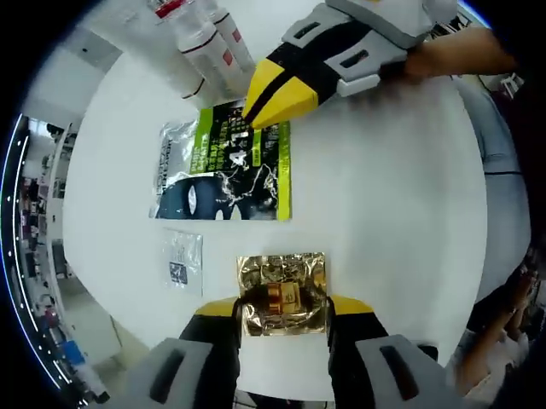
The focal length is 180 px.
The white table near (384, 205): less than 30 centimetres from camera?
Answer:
Yes
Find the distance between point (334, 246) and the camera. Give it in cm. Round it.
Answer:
14 centimetres from the camera.
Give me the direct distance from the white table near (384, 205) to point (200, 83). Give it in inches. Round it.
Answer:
~8 inches
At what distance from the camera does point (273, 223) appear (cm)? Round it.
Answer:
It's roughly 14 centimetres from the lens.
